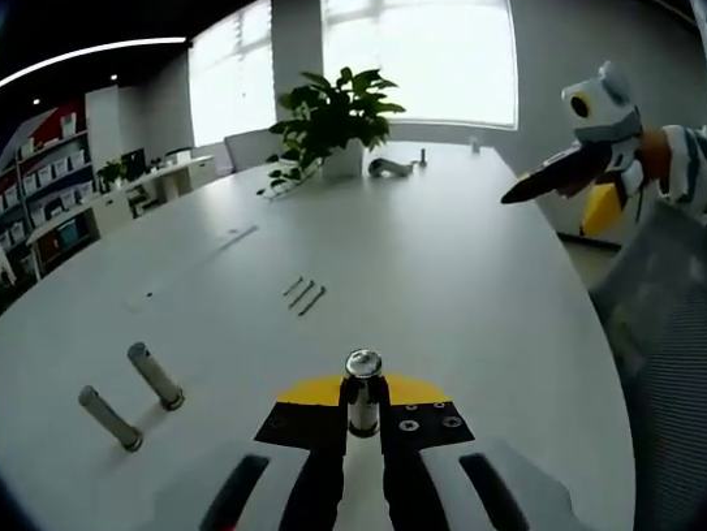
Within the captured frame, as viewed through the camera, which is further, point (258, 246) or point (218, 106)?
point (218, 106)

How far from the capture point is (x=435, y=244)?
0.411 m

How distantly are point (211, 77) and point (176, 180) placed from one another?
60.86 inches

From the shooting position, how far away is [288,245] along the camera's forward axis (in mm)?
441

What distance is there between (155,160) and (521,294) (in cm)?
387.6

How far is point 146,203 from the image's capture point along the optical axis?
3.207 metres

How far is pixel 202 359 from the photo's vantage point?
233mm

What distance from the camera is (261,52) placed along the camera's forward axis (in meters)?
2.330

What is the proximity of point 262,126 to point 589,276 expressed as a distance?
354.5 cm

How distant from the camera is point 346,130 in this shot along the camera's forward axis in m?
0.715

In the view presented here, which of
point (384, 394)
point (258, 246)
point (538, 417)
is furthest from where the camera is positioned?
point (258, 246)

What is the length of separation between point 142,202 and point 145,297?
411.4 centimetres

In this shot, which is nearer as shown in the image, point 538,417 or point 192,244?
point 538,417

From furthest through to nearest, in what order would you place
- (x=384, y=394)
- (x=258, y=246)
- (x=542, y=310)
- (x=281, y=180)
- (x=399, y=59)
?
(x=399, y=59), (x=281, y=180), (x=258, y=246), (x=542, y=310), (x=384, y=394)

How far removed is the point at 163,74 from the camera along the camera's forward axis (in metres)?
2.963

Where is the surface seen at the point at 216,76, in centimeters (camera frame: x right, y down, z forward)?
(-184.4, -249.0, 268.5)

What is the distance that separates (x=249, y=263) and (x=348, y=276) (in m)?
0.159

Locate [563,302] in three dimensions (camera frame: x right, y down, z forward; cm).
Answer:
(25.3, 4.8, 26.1)

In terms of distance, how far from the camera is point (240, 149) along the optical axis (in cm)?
142.4

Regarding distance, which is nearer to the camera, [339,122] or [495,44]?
[339,122]

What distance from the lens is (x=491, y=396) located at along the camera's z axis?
181 mm

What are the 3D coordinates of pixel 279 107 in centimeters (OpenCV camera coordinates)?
(-81.2, -169.7, 254.6)

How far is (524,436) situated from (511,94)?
2.455 metres
